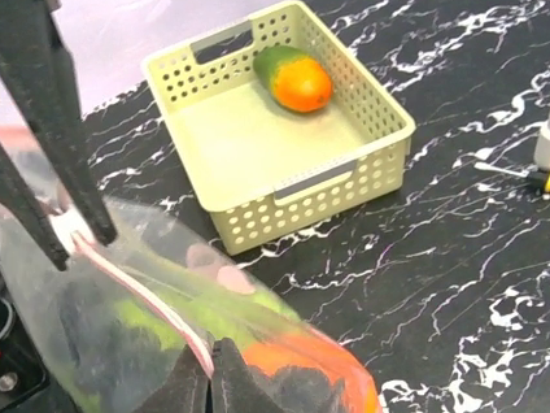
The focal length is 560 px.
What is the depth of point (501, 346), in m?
0.457
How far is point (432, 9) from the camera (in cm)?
74.4
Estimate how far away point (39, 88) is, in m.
0.146
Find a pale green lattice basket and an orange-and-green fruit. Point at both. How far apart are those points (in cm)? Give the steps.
Pale green lattice basket: pixel (276, 135), depth ~ 66.7 cm
Orange-and-green fruit: pixel (293, 79), depth ~ 64.2 cm
Gap across the image ~ 6.0 cm
Depth gap = 66.7 - 64.2 = 2.5 cm
Distance = sqrt(gap across the image**2 + depth gap**2) = sqrt(6.0**2 + 2.5**2) = 6.5 cm
